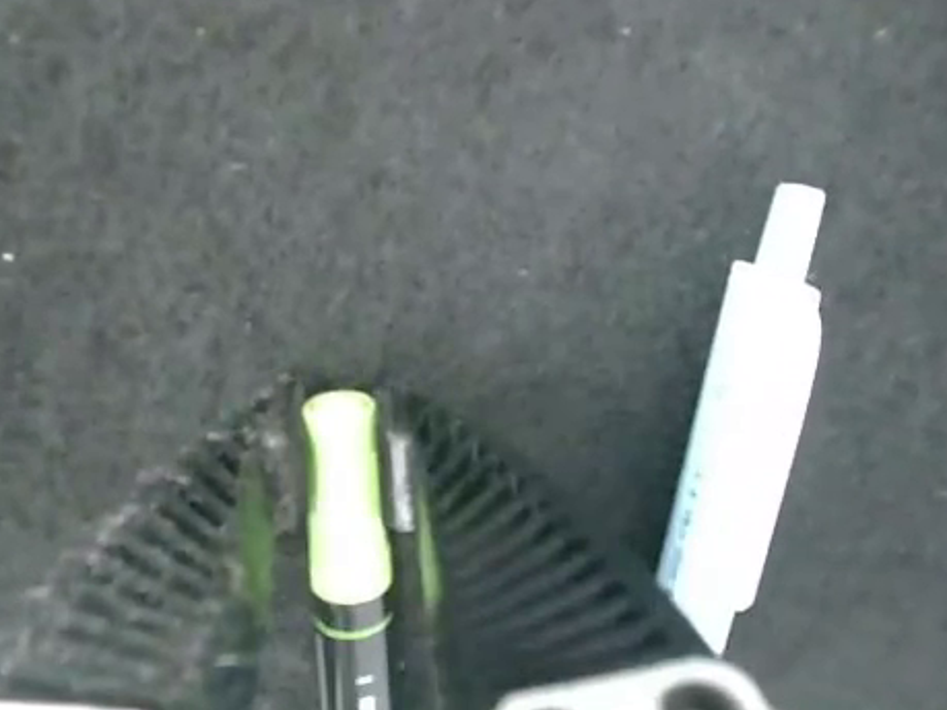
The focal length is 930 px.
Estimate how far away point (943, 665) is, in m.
0.137
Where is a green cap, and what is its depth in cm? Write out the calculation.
Location: (345, 529)
Endpoints: (341, 390), (352, 603)
Apparent span = sqrt((352 - 341)**2 + (603 - 390)**2) = 213 px
Actual span ~ 2.9 cm
Depth = focal length * actual span / apparent span = 930 * 2.9 / 213 = 12.7 cm
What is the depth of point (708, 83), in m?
0.114
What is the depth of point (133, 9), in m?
0.109
